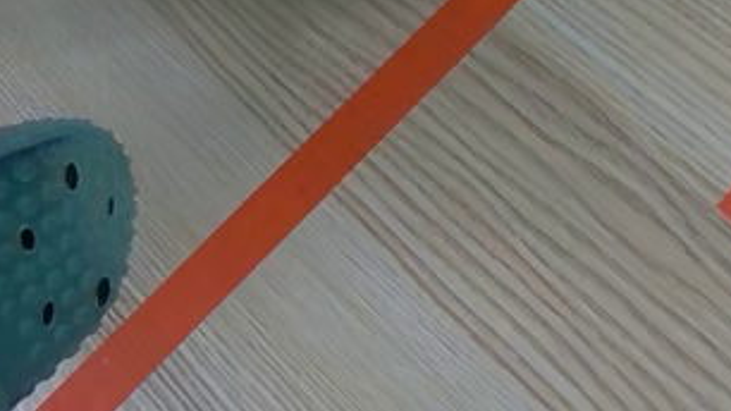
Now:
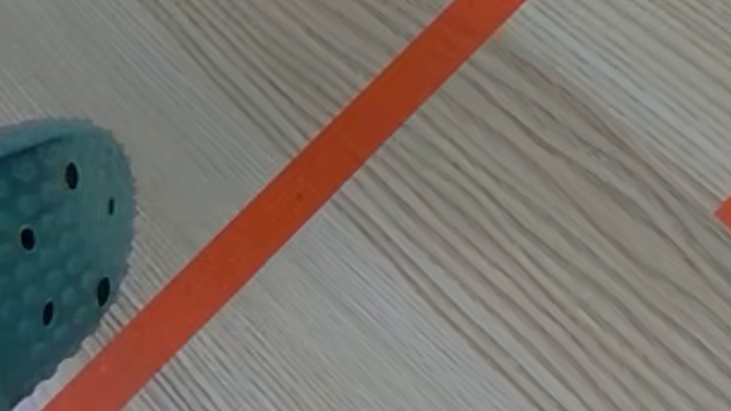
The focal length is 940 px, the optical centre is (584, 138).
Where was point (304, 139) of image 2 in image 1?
[306, 132]
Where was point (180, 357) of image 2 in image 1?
[181, 349]
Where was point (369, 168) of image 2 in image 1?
[370, 160]
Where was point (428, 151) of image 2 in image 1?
[430, 144]
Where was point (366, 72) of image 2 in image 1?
[367, 65]
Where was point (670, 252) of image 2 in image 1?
[672, 244]
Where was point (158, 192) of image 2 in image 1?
[160, 185]
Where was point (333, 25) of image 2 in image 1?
[334, 17]
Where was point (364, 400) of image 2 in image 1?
[366, 392]
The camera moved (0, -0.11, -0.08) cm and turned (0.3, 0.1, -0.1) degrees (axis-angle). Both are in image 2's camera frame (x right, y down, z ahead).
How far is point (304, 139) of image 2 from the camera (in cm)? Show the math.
Same point in image 1: (306, 132)
Lens distortion: small
With the camera's turn undone = (306, 132) rotated by (-0.3, -0.1, 0.1) degrees = (304, 136)
Disparity in y = 136 − 139 = -3 px, too small to triangulate
Depth ≈ 31.2 cm
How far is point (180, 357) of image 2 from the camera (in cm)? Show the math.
Same point in image 1: (181, 349)
Lens distortion: small
With the camera's turn undone = (181, 349) rotated by (-0.3, -0.1, 0.1) degrees = (178, 354)
Disparity in y = 354 − 357 = -3 px, too small to triangulate
Depth ≈ 28.9 cm
